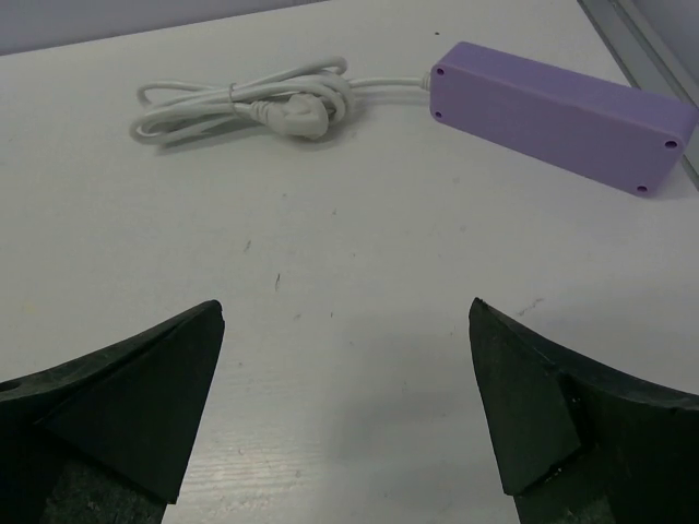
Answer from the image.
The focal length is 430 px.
In this picture, how far from the camera is point 531,346? About 10.0 cm.
Which is the closer of the two, the strip @ 557,115 or point 400,107? The strip @ 557,115.
how far is it point 461,25 to the strip @ 557,115 About 18.1 cm.
What's the distance from my viewpoint to point 461,25? About 38.9 cm.
Does point 423,386 lie farther from the camera than point 530,429? Yes.
For this image, determine the depth of point 293,384. About 23.5 cm.
